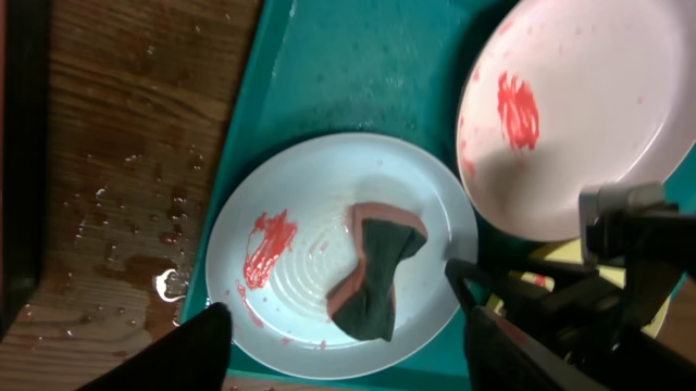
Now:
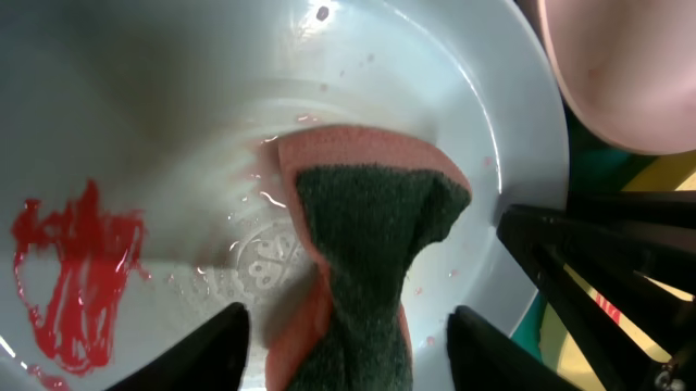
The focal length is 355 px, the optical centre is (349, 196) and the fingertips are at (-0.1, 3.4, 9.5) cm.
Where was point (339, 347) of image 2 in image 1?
[364, 295]
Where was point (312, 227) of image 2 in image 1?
[364, 242]
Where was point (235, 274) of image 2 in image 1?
[324, 258]
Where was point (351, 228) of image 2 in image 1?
[379, 244]
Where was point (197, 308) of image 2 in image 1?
[305, 270]
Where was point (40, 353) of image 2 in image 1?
[242, 275]
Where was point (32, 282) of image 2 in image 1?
[252, 244]
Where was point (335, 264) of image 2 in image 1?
[369, 258]
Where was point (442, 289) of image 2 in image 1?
[416, 291]
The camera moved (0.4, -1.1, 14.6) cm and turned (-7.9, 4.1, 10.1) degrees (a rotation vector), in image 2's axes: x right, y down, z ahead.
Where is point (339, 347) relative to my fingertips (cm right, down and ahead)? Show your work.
Same point in image 1: (364, 295)
Lens distortion: small
Without the rotation = (364, 295) rotated by (7.9, -4.1, -10.1) degrees = (351, 242)
Shift in y = 242 − 347 = -105 px
Pixels from centre = 242 − 196 = 46 px
Depth = (focal length × move down − pixels from centre × move ahead) / shift = (355 × (-1.1) − 46 × 14.6) / (-105) = (-390.5 − 671.6) / (-105) = -1062.1 / (-105) = 10.1 cm
Right of the camera = (x − centre x) × depth / focal length = (339 − 349) × 10.1 / 355 = -0.3 cm
Down from the camera = (y − centre y) × depth / focal length = (347 − 196) × 10.1 / 355 = 4.3 cm
Offset = (right, down, depth) − fingertips = (-0.3, 4.3, 10.1) − (-0.1, 3.4, 9.5) = (-0.2, 0.9, 0.6) cm
Would the fingertips close on that exact spot? maybe
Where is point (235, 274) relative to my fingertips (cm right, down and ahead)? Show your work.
Same point in image 1: (324, 258)
Lens distortion: small
Without the rotation = (324, 258) rotated by (7.9, -4.1, -10.1) degrees = (306, 215)
Shift in x = 306 − 235 = 71 px
Pixels from centre = 306 − 349 = -43 px
Depth = (focal length × move right − pixels from centre × move ahead) / shift = (355 × 0.4 − (-43) × 14.6) / 71 = (142 − (-627.8)) / 71 = 769.8 / 71 = 10.8 cm
Right of the camera = (x − centre x) × depth / focal length = (235 − 349) × 10.8 / 355 = -3.5 cm
Down from the camera = (y − centre y) × depth / focal length = (274 − 196) × 10.8 / 355 = 2.4 cm
Offset = (right, down, depth) − fingertips = (-3.5, 2.4, 10.8) − (-0.1, 3.4, 9.5) = (-3.4, -1.0, 1.3) cm
Would the fingertips close on that exact spot? no
